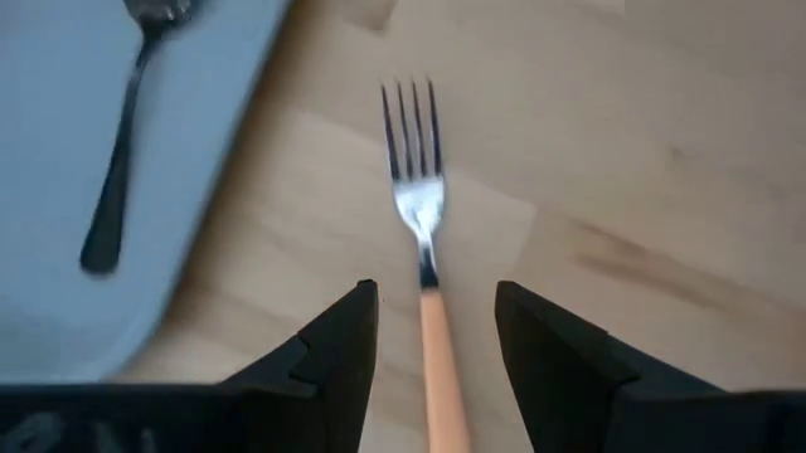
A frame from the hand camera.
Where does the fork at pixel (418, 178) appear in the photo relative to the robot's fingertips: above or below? Above.
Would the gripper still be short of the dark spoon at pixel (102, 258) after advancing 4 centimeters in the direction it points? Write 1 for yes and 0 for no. 1
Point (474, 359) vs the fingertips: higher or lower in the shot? Lower.
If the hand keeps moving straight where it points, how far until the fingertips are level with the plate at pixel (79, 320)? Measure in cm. 7.1 centimeters.
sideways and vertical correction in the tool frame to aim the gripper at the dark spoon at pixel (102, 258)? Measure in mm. 153 millimeters left, 25 millimeters down.
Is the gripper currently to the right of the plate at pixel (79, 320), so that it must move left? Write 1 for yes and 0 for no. 1
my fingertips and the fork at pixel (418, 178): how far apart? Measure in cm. 8.9 centimeters.
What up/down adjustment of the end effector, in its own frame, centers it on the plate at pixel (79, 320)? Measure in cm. 5.4 centimeters down.
